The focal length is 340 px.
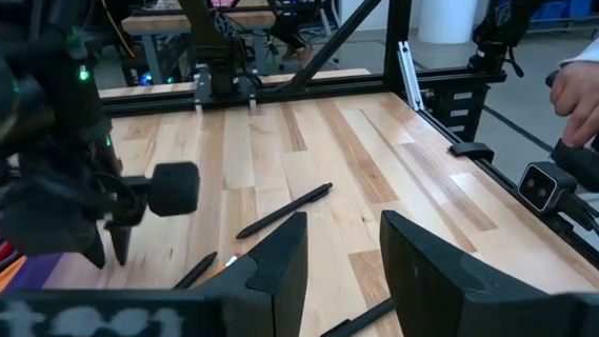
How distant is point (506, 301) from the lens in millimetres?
47

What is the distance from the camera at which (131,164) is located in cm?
52.8

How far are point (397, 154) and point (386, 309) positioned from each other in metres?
0.29

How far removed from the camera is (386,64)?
0.74 m

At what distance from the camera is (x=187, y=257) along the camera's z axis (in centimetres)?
35.9

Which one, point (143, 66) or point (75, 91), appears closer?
point (75, 91)

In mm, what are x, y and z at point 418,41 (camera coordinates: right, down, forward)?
(1576, -1680, 4420)

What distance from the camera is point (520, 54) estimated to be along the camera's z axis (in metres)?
4.15

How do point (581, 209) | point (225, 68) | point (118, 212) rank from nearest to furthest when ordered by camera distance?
point (118, 212) < point (581, 209) < point (225, 68)

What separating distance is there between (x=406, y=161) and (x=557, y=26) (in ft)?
19.21

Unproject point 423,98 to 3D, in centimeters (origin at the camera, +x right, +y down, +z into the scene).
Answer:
(29.1, -16.4, 78.3)

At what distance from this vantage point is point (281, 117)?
663 mm

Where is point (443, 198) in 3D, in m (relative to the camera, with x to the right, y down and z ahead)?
(0.184, 0.038, 0.426)

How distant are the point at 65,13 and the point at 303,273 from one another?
0.796 feet

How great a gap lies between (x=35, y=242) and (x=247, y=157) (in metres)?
0.31

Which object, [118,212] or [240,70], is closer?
[118,212]

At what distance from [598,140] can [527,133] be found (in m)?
2.48

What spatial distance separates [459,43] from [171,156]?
4.70 m

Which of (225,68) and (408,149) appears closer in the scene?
(408,149)

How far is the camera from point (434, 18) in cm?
418.7

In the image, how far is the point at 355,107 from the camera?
0.69 meters

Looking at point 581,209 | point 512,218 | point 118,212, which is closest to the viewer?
point 118,212

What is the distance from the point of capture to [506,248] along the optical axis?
1.145 ft
